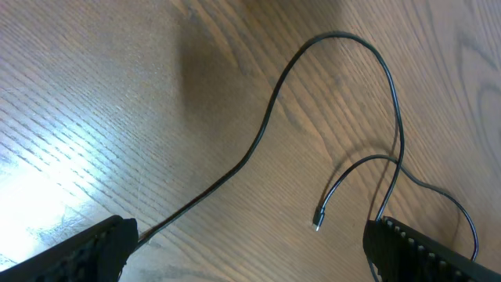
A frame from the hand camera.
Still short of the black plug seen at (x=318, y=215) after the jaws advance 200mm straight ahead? Nope.
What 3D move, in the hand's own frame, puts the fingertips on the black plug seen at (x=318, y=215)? Right 0.083m, down 0.149m, forward 0.172m.
